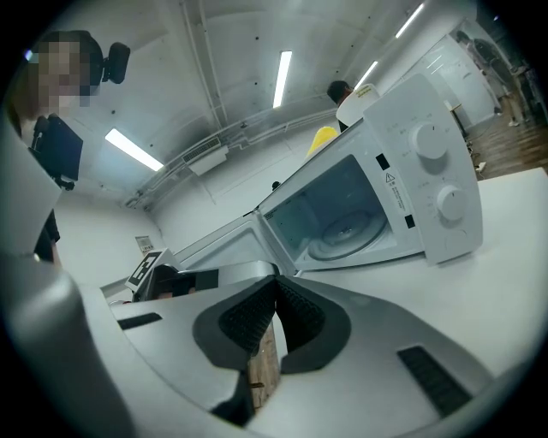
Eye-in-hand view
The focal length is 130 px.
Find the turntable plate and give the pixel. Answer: (x=347, y=231)
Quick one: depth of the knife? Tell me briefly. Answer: I don't see the knife anywhere in the frame.
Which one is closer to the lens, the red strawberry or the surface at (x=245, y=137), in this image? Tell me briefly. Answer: I can't answer that: there isn't a red strawberry in the photo.
